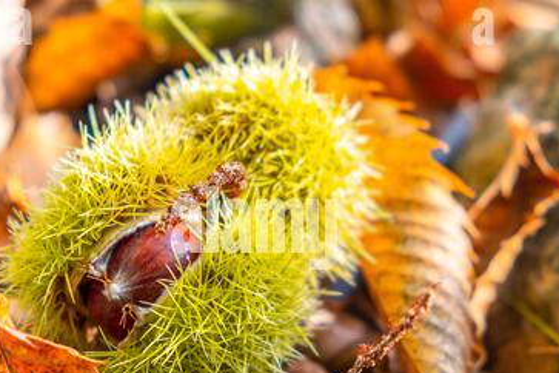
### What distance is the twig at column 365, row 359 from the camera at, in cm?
22.0 cm

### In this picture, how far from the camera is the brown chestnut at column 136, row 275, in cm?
23.2 cm

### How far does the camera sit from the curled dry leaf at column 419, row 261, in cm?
26.7 cm

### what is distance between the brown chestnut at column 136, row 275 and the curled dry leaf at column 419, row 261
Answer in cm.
6.9 cm

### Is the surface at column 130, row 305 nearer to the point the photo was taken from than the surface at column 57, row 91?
yes

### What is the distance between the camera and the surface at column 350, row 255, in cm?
26.2 cm

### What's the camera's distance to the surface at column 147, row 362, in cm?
23.2 cm

